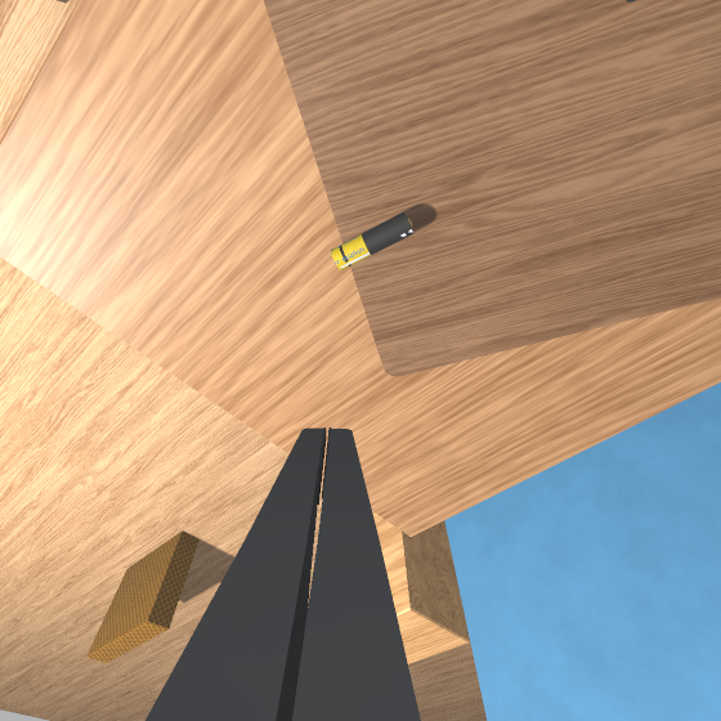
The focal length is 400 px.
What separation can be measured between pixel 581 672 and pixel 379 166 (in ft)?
1.880

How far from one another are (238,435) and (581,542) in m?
1.092

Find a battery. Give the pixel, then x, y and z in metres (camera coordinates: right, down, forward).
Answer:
(372, 241), at (0.009, -0.092, 0.309)

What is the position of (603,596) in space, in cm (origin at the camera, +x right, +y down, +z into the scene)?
(29.3, 28.6, 48.5)

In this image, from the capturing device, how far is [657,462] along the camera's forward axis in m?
0.536

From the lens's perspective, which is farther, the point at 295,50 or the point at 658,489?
the point at 658,489

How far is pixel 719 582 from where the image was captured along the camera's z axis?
42.4 cm

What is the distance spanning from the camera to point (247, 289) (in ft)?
1.153

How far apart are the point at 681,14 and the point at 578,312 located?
207 millimetres

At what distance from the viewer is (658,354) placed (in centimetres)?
39.8

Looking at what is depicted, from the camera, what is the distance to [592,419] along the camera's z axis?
446mm

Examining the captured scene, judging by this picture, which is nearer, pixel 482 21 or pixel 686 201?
pixel 482 21

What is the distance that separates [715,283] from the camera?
0.353m

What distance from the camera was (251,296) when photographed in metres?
0.356

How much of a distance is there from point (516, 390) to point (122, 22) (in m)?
0.431

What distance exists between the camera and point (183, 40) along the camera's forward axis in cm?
25.5

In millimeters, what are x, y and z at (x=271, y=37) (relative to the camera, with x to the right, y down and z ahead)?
(-57, -205, 255)

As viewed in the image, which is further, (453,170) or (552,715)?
(552,715)
